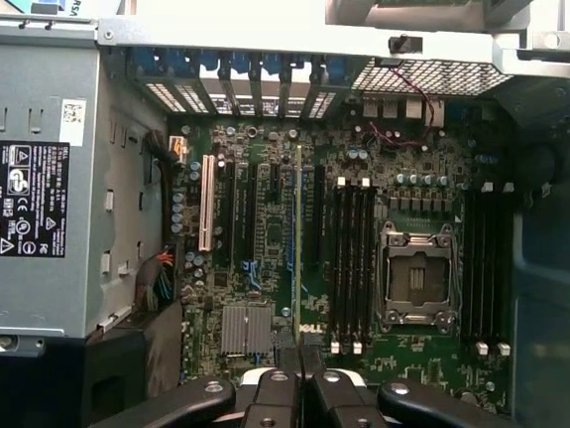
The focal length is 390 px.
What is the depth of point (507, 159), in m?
0.371
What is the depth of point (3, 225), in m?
0.215
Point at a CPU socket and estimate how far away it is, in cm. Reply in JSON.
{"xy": [416, 263], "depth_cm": 36.4}
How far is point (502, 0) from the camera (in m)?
0.359
